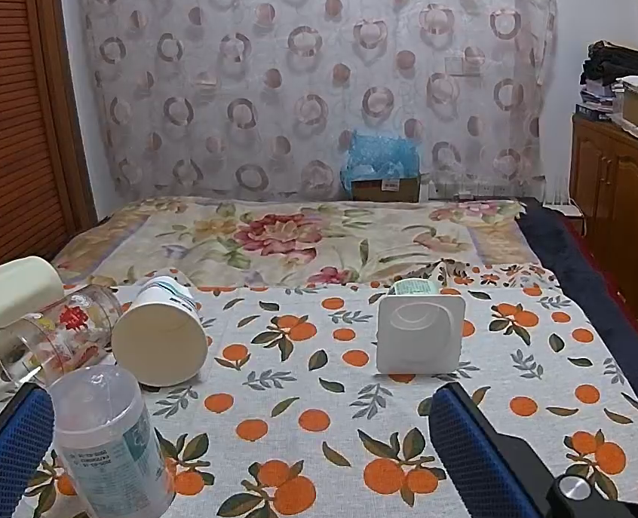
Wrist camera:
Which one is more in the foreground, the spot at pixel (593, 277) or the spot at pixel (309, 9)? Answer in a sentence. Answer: The spot at pixel (593, 277) sits closer.
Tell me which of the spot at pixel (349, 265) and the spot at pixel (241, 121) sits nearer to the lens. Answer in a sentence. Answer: That's the spot at pixel (349, 265).
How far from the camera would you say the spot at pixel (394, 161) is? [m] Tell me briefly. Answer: Somewhere near 2.07 meters.
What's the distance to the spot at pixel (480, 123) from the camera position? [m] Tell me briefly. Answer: Approximately 2.02 meters.
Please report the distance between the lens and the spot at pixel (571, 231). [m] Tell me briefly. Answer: Somewhere near 1.25 meters.
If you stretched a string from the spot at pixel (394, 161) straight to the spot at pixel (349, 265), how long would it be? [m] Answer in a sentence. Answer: It comes to 1.08 meters.
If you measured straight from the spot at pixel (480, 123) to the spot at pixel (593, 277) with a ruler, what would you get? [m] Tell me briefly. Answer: roughly 1.22 meters
